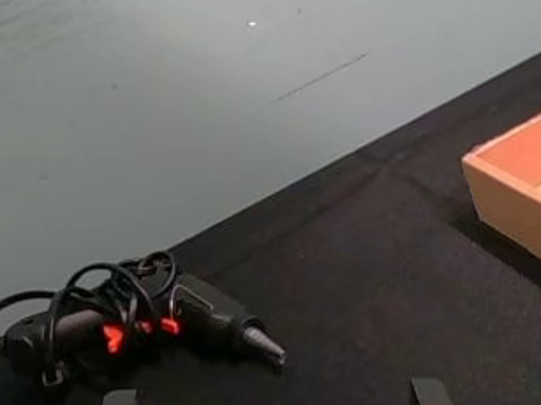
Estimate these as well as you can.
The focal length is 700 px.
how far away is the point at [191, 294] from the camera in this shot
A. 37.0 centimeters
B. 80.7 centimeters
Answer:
A
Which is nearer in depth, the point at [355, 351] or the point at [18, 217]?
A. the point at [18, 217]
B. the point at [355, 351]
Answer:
B
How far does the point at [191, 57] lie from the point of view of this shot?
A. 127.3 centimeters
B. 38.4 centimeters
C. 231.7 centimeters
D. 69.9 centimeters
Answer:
D
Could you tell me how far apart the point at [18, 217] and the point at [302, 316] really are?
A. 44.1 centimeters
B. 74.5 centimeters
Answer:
A
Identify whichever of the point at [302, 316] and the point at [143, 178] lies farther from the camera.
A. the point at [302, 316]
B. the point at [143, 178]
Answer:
B
